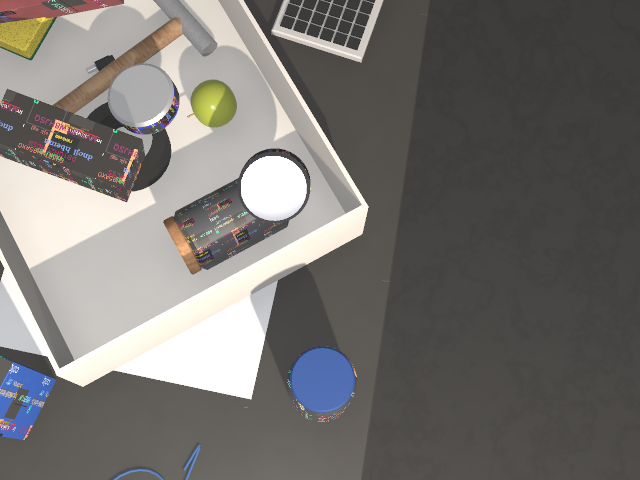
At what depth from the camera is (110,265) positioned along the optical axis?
3.768 ft

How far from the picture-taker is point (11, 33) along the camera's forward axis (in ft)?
3.93

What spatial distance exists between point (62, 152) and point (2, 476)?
15.68 inches

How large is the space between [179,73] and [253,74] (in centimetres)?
10.0

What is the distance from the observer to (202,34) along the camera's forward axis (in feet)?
3.96

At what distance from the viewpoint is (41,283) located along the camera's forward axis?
1141 millimetres

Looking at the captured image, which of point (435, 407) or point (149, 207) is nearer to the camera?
point (149, 207)

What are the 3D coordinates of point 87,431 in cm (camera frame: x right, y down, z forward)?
(-28.4, 23.4, 109.7)

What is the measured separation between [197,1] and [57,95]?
232mm

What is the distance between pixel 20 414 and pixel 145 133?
14.59 inches

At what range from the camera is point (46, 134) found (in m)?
1.03

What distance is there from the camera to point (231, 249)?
1.10 metres

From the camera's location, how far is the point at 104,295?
3.734 ft

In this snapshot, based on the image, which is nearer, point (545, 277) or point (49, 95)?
point (49, 95)

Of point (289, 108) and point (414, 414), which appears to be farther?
point (414, 414)

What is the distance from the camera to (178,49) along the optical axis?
122.9 cm

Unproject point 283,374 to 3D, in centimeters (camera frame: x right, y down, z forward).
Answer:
(-4.5, 16.7, 111.8)
